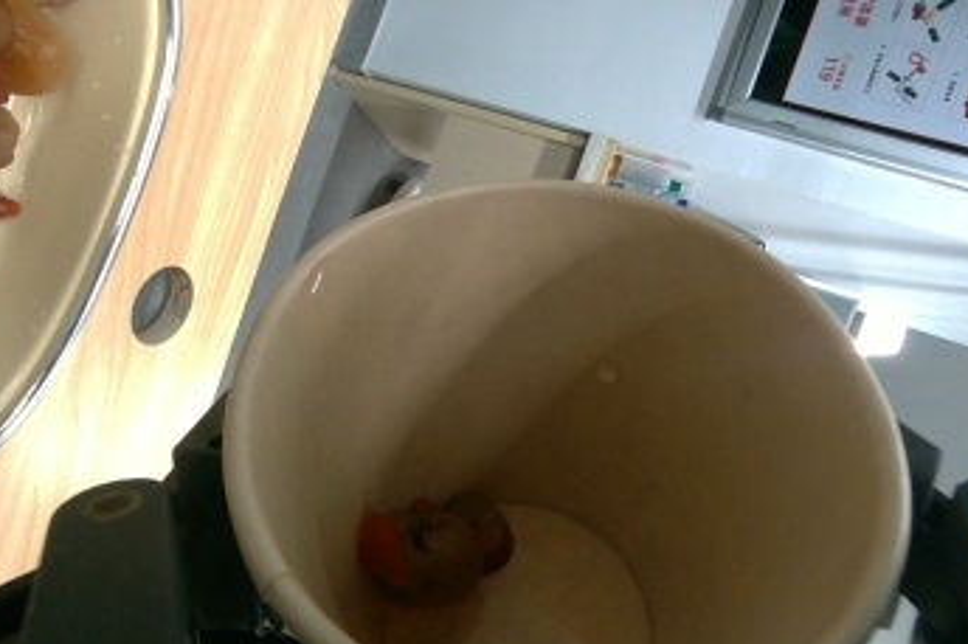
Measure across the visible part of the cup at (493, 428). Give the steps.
Real size ≈ 7.7 cm
Edge pixels: (223, 428), (893, 428)
Size in the image = 893 - 223 = 670 px
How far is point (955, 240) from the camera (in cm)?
129.0
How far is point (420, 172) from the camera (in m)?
2.169
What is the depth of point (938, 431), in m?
1.962
